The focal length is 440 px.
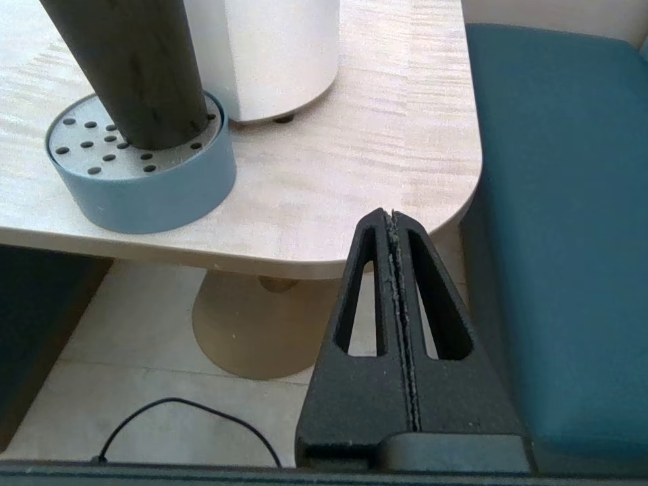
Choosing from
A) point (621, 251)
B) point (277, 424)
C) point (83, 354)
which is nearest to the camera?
point (621, 251)

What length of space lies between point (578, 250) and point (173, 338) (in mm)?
884

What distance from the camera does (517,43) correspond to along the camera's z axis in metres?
1.123

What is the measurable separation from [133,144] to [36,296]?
768 millimetres

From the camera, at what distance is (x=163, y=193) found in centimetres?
29.1

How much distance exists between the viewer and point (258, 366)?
101.7cm

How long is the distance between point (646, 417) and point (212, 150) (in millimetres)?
592

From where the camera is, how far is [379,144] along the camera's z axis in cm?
37.9

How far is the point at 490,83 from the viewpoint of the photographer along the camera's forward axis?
998 mm

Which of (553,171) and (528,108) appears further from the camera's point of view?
(528,108)

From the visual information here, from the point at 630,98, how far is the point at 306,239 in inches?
39.71

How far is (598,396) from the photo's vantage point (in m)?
0.526

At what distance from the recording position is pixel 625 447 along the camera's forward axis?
20.29 inches

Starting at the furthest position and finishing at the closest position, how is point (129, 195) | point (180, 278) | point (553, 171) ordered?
point (180, 278) → point (553, 171) → point (129, 195)

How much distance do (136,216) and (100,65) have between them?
95 millimetres

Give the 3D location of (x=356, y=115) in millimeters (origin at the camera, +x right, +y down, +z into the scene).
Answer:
(31, -120, 407)

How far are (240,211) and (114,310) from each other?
0.931m

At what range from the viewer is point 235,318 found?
1087mm

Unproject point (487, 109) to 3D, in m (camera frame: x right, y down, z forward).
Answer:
(0.357, -0.293, 0.931)

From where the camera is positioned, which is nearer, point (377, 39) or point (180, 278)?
point (377, 39)

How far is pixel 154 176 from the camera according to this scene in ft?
0.917

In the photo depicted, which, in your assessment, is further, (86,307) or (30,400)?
(86,307)

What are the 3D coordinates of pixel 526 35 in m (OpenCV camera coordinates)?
(0.553, -0.568, 1.150)
